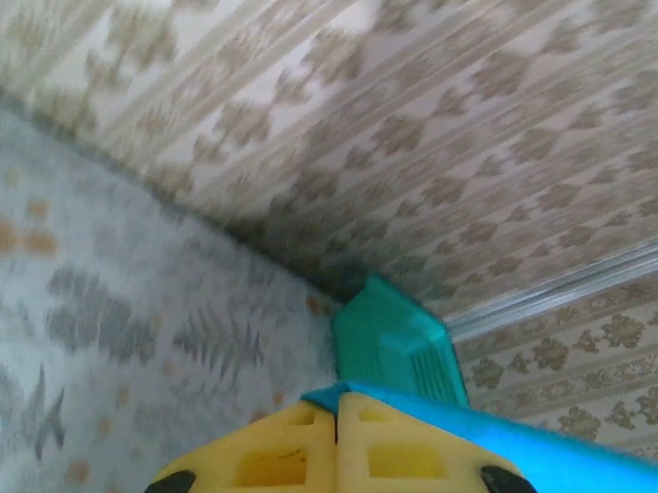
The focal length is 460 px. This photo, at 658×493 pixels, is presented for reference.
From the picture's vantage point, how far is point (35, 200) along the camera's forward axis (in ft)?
1.488

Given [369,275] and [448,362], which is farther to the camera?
[448,362]

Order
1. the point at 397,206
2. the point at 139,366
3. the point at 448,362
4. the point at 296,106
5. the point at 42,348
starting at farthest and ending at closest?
1. the point at 448,362
2. the point at 397,206
3. the point at 296,106
4. the point at 139,366
5. the point at 42,348

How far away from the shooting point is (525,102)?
56.5 cm

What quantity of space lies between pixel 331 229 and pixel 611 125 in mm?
415

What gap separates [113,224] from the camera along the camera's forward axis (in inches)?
20.53

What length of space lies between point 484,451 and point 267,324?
62.8 cm

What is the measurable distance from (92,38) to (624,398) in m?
0.964

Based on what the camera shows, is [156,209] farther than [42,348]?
Yes

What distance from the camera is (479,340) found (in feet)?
3.309

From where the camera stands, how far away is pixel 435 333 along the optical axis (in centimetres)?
101.1

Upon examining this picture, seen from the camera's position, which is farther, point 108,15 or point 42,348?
point 108,15

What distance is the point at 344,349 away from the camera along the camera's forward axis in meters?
0.777

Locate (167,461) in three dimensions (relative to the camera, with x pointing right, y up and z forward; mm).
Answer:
(-161, -215, 451)

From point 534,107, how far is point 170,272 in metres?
0.497

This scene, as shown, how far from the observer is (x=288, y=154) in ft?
1.937

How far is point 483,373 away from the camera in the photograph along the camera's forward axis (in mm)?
972

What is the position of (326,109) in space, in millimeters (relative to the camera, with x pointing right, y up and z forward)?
(-4, 161, 541)

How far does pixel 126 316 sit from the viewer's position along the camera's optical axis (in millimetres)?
483

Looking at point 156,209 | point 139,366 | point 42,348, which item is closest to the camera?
point 42,348

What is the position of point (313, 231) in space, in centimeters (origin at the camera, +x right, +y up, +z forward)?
(-2.5, 2.3, 72.6)

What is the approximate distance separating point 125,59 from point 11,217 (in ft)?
0.626

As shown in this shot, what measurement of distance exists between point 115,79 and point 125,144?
90 millimetres
